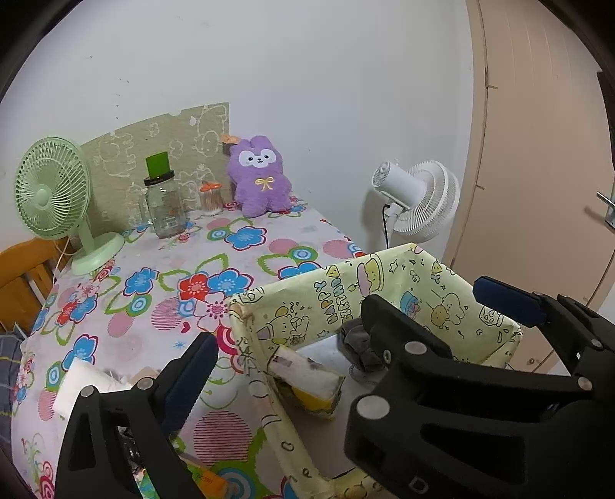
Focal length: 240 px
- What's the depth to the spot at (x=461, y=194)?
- Estimated at 97 centimetres.
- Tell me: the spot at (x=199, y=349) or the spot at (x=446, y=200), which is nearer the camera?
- The closer one is the spot at (x=199, y=349).
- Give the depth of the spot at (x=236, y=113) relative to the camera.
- I'd say 50 centimetres.
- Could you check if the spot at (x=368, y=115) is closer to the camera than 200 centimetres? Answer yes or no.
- yes
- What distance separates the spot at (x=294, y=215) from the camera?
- The camera is 53 centimetres from the spot at (x=294, y=215).
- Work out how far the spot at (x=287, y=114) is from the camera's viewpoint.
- Roughly 56 centimetres.
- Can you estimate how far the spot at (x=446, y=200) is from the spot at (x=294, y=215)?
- About 43 centimetres apart.
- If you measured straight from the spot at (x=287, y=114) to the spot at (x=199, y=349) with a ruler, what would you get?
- It comes to 66 centimetres.
